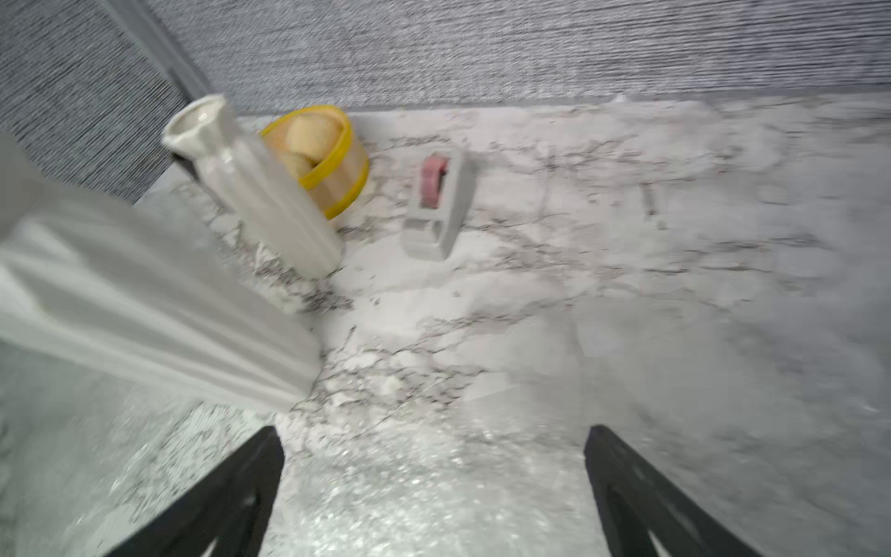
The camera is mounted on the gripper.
The yellow steamer basket seen at column 335, row 180 is the target. Does the small vase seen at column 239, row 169 need to go farther from the camera or closer to it to reach it? Answer with one word.
farther

Which way should the gripper move sideways to line up with the yellow steamer basket seen at column 335, row 180, left or right?
left

Based on the image, should the gripper go right or left to steer clear of the small vase?
right

